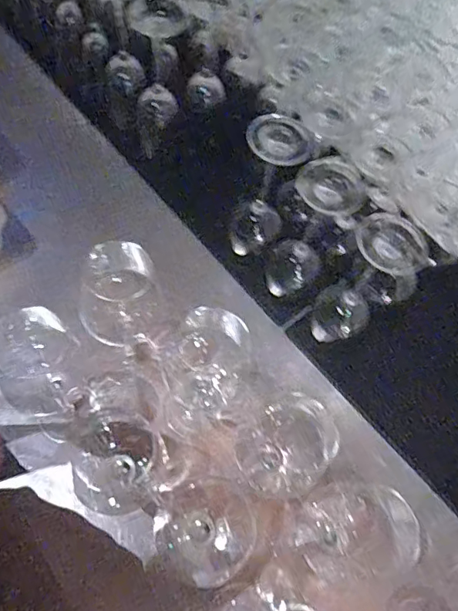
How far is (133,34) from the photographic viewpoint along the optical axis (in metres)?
0.657

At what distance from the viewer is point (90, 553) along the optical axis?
0.518m

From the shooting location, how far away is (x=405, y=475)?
0.587 m

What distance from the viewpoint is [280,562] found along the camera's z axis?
1.766 feet

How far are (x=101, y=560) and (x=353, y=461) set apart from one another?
0.306 m

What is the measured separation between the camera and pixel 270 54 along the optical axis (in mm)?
704

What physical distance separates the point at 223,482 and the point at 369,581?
192 mm

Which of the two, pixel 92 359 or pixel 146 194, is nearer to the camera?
pixel 92 359

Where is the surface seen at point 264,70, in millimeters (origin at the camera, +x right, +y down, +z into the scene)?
(50, -339, 712)

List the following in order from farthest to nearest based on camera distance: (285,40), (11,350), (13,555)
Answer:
(285,40) > (11,350) > (13,555)

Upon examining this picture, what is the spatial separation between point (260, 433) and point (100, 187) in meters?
0.421

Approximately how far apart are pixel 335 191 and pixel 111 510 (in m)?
0.422

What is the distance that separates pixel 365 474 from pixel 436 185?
43.7 centimetres

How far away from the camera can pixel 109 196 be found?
718mm

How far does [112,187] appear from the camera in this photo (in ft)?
2.366

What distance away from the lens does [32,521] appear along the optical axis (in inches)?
20.48

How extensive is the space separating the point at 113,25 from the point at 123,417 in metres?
0.544

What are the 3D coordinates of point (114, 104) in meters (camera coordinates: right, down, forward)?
(-0.169, -0.295, 0.717)

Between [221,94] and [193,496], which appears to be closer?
[193,496]

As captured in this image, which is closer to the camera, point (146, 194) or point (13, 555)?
point (13, 555)

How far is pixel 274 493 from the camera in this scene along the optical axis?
56.3cm

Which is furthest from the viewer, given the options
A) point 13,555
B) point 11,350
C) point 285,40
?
point 285,40

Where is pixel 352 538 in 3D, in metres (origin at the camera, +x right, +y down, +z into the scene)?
(0.141, 0.266, 0.555)
